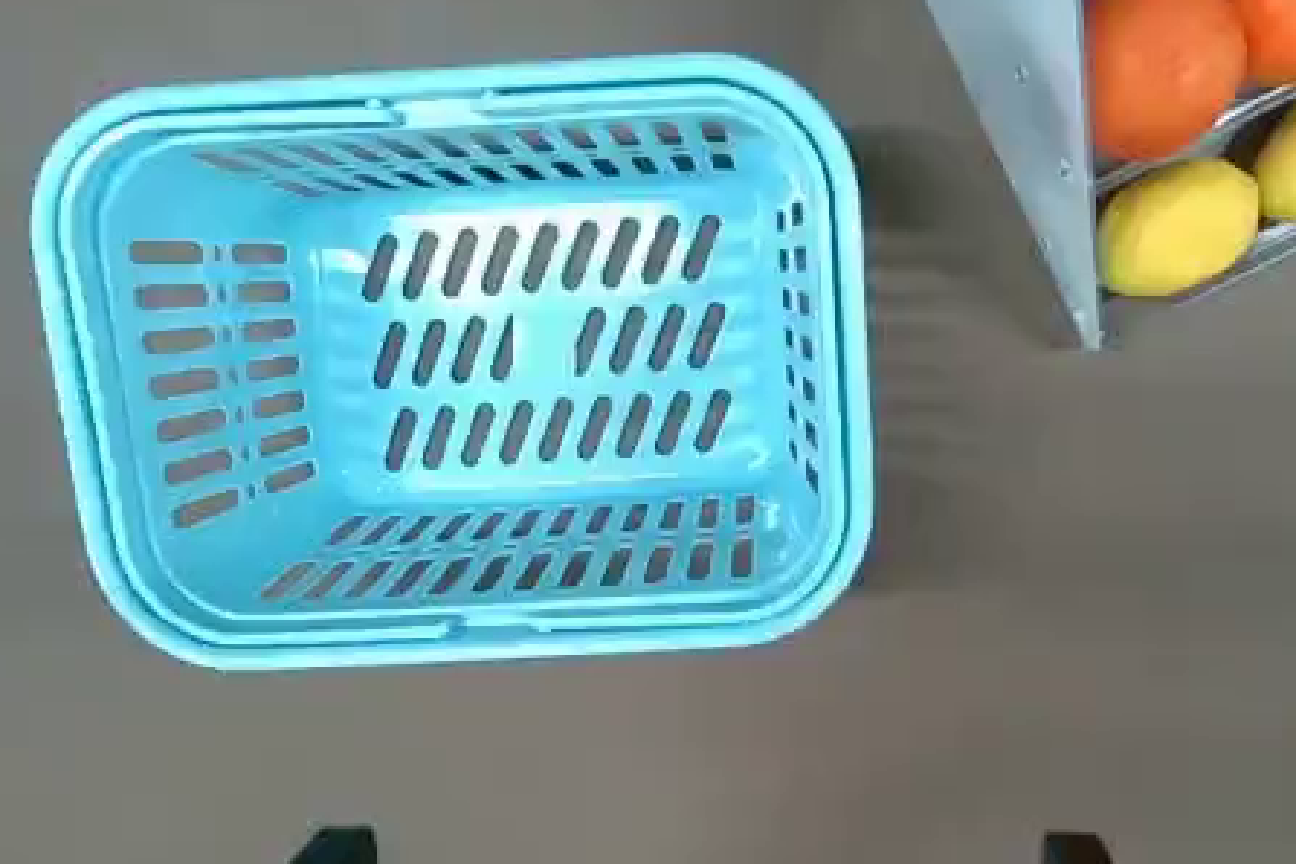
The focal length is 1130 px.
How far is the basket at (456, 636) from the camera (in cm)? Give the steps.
True span ≈ 32.3 cm
Opposite edges: (56, 390), (872, 340)
Span in the image = √((872 - 56)² + (390 - 340)²) = 818 px
Depth = focal length · true span / span in the image = 1130 · 32.3 / 818 = 44.6 cm
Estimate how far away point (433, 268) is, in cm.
60.9
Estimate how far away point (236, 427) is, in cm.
53.7
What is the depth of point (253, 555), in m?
0.527
